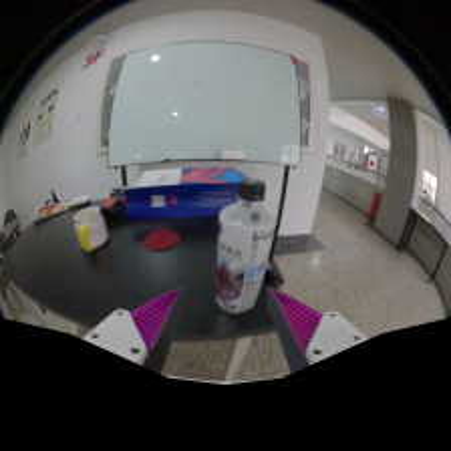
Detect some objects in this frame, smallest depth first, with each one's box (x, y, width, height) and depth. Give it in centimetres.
1. plastic bottle: [215, 179, 61, 135], 17.9 cm
2. white mug: [72, 207, 37, 45], 33.0 cm
3. red round coaster: [145, 230, 34, 22], 41.0 cm
4. blue cardboard box: [125, 167, 123, 52], 51.3 cm
5. glass whiteboard: [109, 42, 201, 125], 81.4 cm

